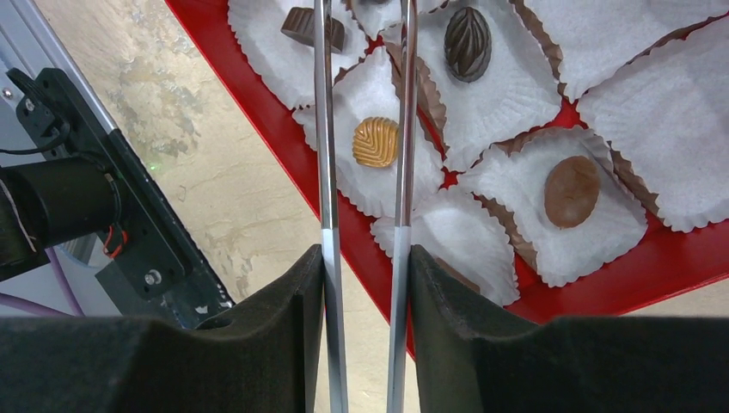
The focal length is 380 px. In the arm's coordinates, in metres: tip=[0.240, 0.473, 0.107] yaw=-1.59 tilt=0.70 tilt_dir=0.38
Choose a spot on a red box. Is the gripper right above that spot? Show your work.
Red box: pixel (676, 261)
Spot straight below the gripper: (411, 204)
Error right in the picture ≈ 0.126 m
Error up in the picture ≈ -0.011 m
Picture right, in the arm's axes = (cos(yaw), sin(yaw)) = (cos(-1.59), sin(-1.59)) = (-0.019, -1.000)
Picture up, in the arm's axes = (-sin(yaw), cos(yaw)) = (1.000, -0.019)
Move = error right * picture right + error up * picture up = 0.126 * (-0.019, -1.000) + (-0.011) * (1.000, -0.019) = (-0.013, -0.126) m
New position = tip + move = (0.240, 0.473) + (-0.013, -0.126) = (0.227, 0.347) m
Distance to move = sqrt((-0.013)^2 + (-0.126)^2) = 0.127 m
Lined up (within 0.02 m)? 0.127 >= 0.02, so no
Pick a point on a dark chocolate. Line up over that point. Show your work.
Dark chocolate: pixel (467, 42)
Spot straight below the gripper: (411, 204)
Error right in the picture ≈ 0.028 m
Error up in the picture ≈ 0.088 m
Picture right, in the arm's axes = (cos(yaw), sin(yaw)) = (cos(-1.59), sin(-1.59)) = (-0.019, -1.000)
Picture up, in the arm's axes = (-sin(yaw), cos(yaw)) = (1.000, -0.019)
Move = error right * picture right + error up * picture up = 0.028 * (-0.019, -1.000) + 0.088 * (1.000, -0.019) = (0.087, -0.030) m
New position = tip + move = (0.240, 0.473) + (0.087, -0.030) = (0.327, 0.443) m
Distance to move = sqrt(0.087^2 + (-0.030)^2) = 0.092 m
Lined up already (within 0.02 m)? 0.092 >= 0.02, so no
